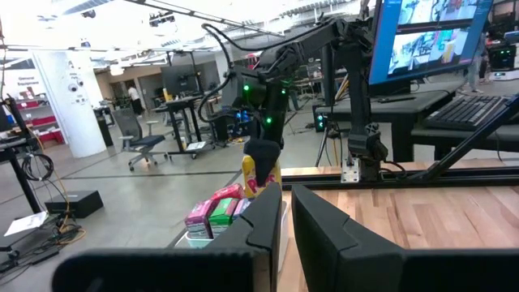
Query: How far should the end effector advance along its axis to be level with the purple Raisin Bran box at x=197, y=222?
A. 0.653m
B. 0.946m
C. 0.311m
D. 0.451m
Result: C
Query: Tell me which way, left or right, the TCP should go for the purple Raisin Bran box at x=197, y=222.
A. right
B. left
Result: B
